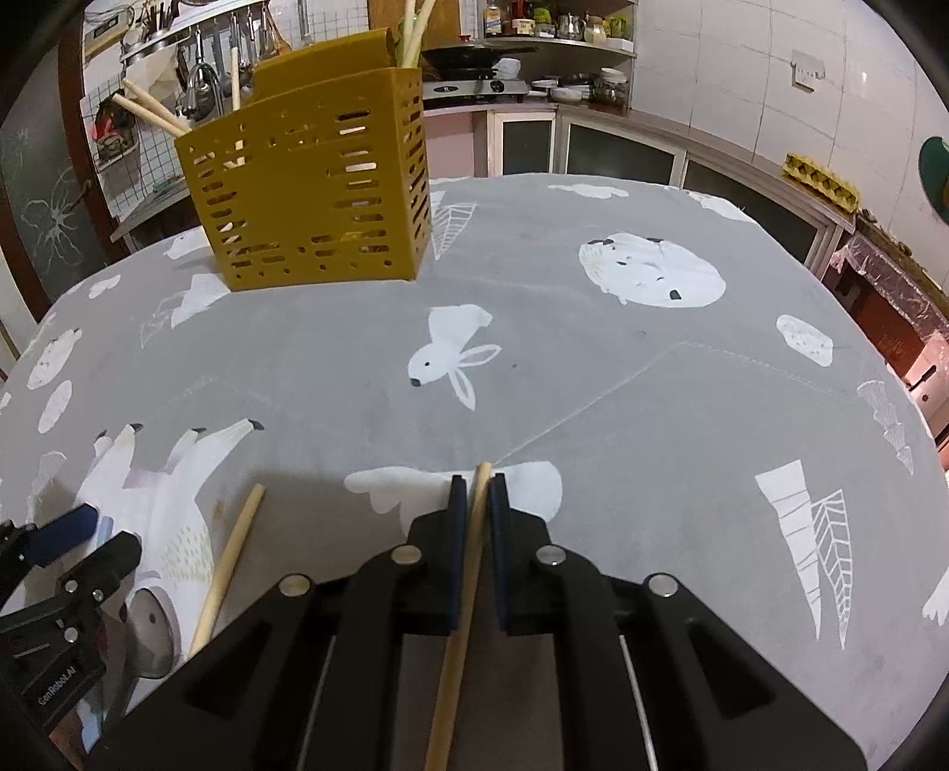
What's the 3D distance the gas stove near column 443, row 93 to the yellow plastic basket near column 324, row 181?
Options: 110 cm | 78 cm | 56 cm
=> 110 cm
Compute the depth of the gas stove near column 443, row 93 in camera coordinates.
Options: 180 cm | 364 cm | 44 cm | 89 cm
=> 89 cm
